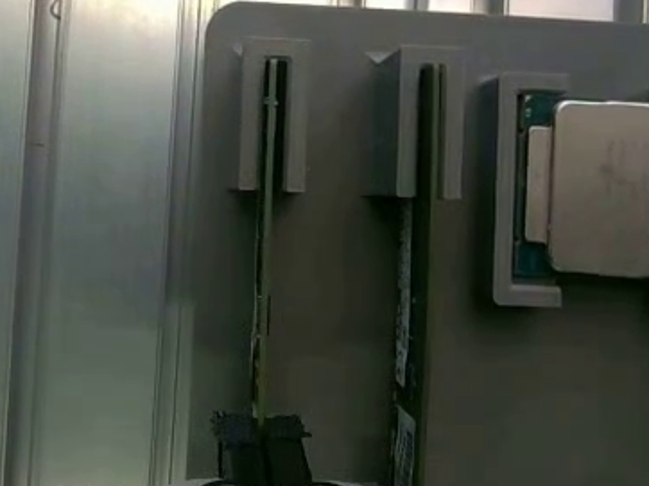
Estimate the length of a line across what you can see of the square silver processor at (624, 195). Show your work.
Physical size: about 4.3 cm
Edges: (623, 277), (627, 103)
Size in pixels = sqrt((627 - 623)^2 + (277 - 103)^2) = 174 px
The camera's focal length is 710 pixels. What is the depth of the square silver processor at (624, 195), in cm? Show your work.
Depth = focal length * physical size / size in pixels = 710 * 4.3 / 174 = 17.5 cm
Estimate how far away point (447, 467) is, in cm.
18.2
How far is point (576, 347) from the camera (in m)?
0.184
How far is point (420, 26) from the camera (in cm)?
18.7
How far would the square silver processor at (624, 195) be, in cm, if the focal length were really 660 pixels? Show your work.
Depth = focal length * physical size / size in pixels = 660 * 4.3 / 174 = 16.3 cm
